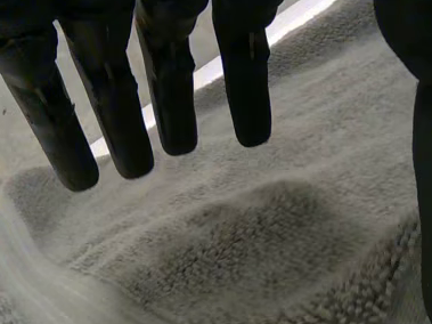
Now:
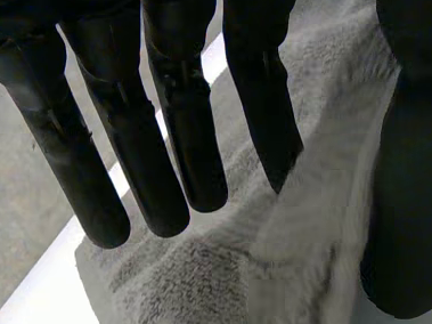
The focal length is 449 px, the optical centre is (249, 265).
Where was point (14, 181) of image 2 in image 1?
out of view
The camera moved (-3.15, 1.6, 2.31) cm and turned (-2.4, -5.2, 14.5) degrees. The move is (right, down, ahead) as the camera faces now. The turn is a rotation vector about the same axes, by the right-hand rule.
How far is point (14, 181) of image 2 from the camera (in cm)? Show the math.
Match in image 1: out of view, so can't triangulate
Estimated depth ≈ 61.1 cm
